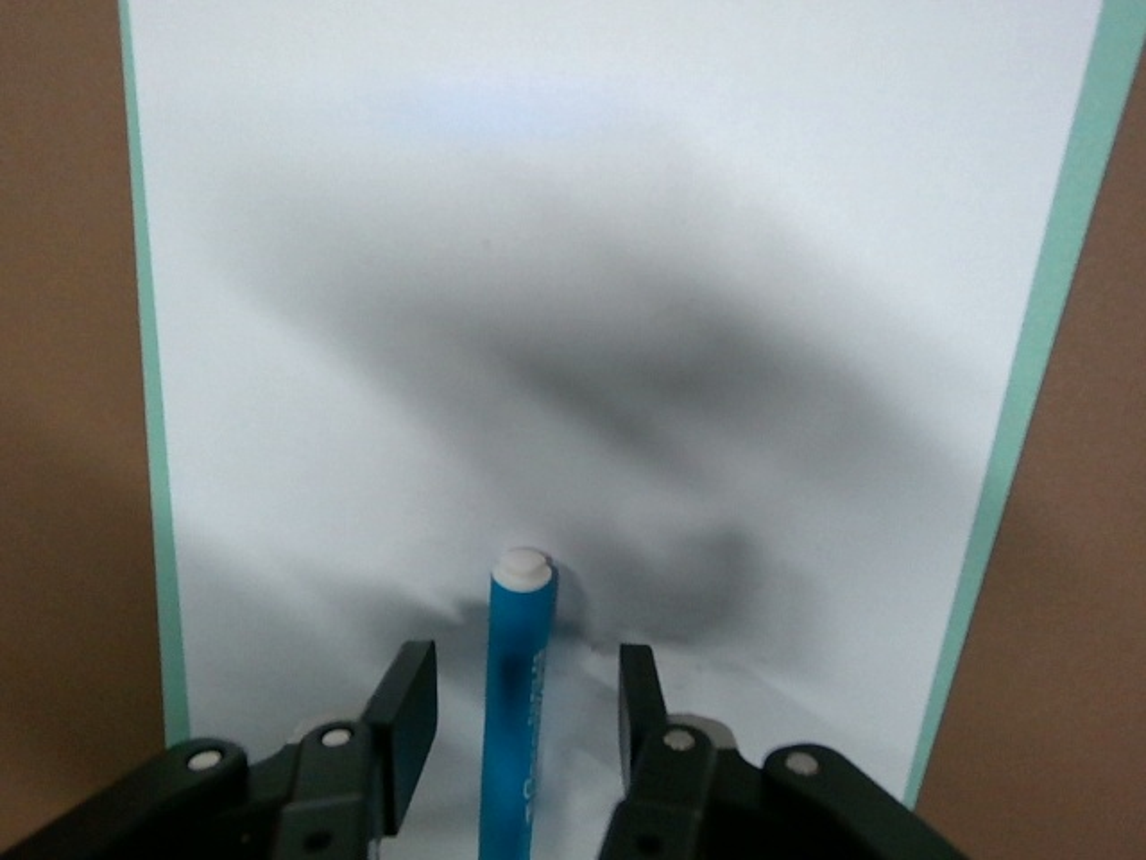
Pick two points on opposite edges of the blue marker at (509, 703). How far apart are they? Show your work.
Actual size ≈ 1.4 cm
Opposite edges: (486, 702), (539, 706)
Size in the image = sqrt((539 - 486)^2 + (706 - 702)^2) = 53 px
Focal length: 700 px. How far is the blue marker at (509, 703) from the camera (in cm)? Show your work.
Depth = focal length * actual size / size in the image = 700 * 1.4 / 53 = 18.5 cm
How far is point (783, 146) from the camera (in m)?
0.152
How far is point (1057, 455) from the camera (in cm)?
16.3
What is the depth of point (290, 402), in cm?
18.0
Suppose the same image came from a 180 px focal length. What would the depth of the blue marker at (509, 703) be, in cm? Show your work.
Depth = focal length * actual size / size in the image = 180 * 1.4 / 53 = 4.8 cm
